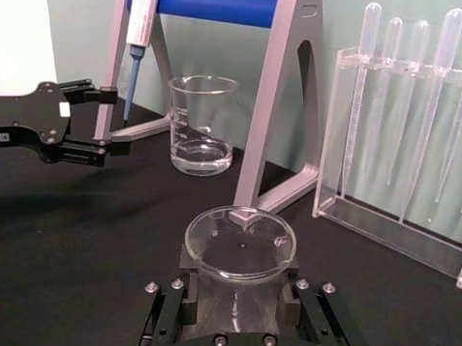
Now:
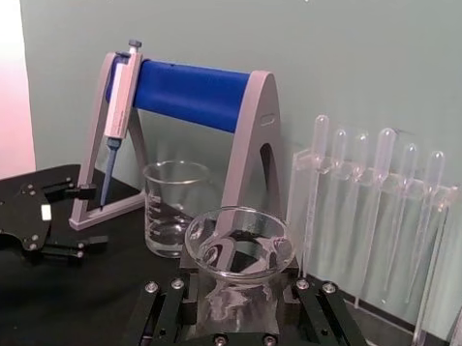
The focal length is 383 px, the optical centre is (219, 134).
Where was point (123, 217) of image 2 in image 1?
[147, 140]
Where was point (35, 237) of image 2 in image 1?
[53, 131]
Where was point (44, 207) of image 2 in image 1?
[62, 104]
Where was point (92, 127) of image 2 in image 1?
[113, 38]
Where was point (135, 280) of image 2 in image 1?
[160, 195]
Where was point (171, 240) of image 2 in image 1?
[198, 158]
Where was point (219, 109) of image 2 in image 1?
[253, 3]
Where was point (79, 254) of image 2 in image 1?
[101, 151]
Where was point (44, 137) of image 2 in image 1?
[66, 69]
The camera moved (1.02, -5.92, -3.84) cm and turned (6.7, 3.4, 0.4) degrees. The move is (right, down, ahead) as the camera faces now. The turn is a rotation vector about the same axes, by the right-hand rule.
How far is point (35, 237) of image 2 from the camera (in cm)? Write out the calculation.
In image 1: (53, 131)
Lens distortion: small
Corrected for the turn = (53, 131) rotated by (-6.7, -3.4, -0.4) degrees = (24, 178)
Parallax in y = 178 − 237 = -59 px
Pixels from centre = 178 − 134 = 44 px
Depth = (focal length × move down − pixels from centre × move ahead) ÷ parallax = (383 × (-5.92) − 44 × (-3.84)) ÷ (-59) = (-2267.36 − (-168.96)) ÷ (-59) = -2098.4 ÷ (-59) = 35.6 cm
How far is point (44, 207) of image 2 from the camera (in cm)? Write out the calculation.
In image 1: (62, 104)
Lens distortion: small
Corrected for the turn = (62, 104) rotated by (-6.7, -3.4, -0.4) degrees = (35, 150)
Parallax in y = 150 − 207 = -57 px
Pixels from centre = 150 − 134 = 16 px
Depth = (focal length × move down − pixels from centre × move ahead) ÷ parallax = (383 × (-5.92) − 16 × (-3.84)) ÷ (-57) = (-2267.36 − (-61.44)) ÷ (-57) = -2205.92 ÷ (-57) = 38.7 cm
